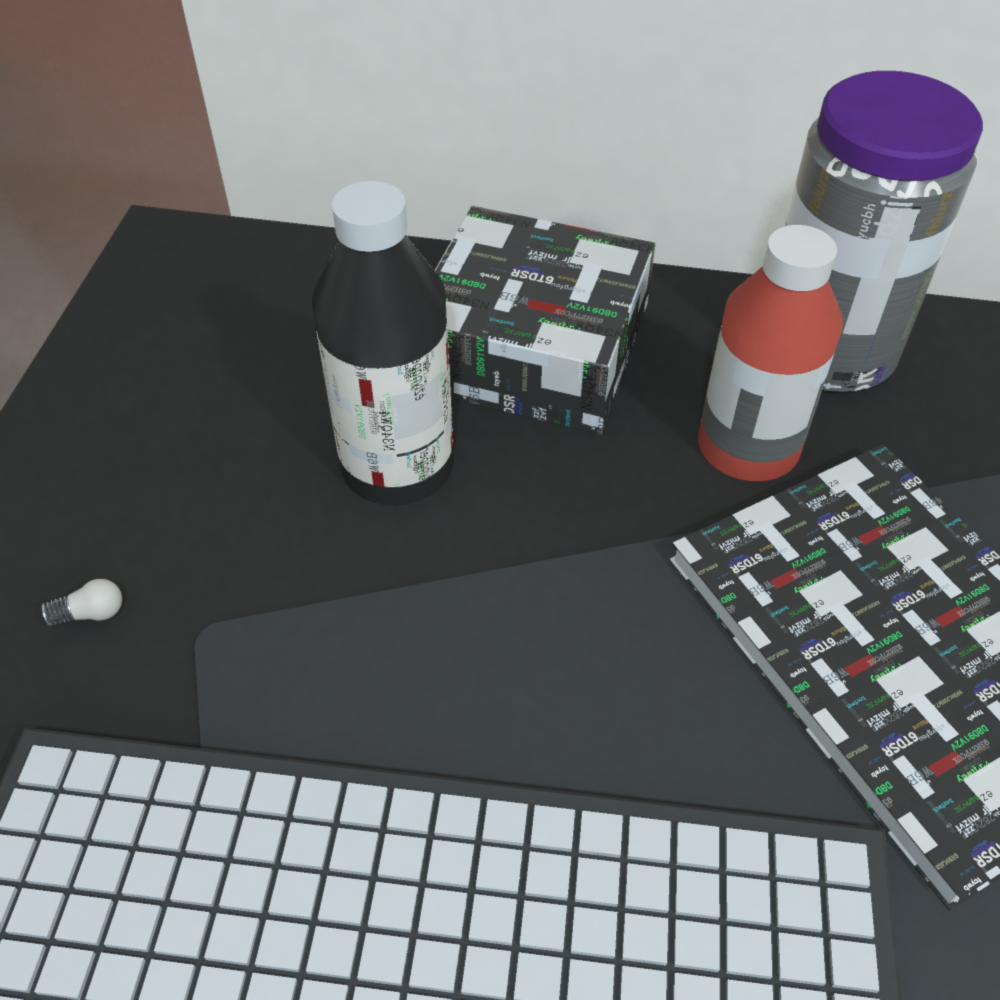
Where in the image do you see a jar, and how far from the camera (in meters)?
[884, 205], 0.503 meters

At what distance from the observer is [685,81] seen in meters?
0.749

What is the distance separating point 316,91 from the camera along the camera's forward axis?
2.641ft

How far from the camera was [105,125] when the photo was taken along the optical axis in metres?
2.053

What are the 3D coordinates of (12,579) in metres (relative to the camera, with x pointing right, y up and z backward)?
(-0.236, -0.038, -0.524)

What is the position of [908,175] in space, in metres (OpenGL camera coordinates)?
(0.186, 0.148, -0.492)

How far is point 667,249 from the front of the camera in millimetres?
860

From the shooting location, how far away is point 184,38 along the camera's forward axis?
7.398 feet

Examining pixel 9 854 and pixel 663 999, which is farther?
pixel 9 854

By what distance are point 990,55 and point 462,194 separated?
38.2 cm

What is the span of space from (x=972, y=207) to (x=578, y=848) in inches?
23.26

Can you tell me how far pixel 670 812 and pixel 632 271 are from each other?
0.967 feet

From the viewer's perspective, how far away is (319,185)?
871 millimetres

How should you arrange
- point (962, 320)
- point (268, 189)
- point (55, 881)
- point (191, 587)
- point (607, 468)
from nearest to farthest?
1. point (55, 881)
2. point (191, 587)
3. point (607, 468)
4. point (962, 320)
5. point (268, 189)

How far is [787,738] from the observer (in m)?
0.470

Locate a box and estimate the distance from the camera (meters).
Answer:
(542, 315), 0.568 meters

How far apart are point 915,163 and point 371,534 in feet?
1.008

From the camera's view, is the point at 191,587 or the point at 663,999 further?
the point at 191,587

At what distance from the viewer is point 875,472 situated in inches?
21.49
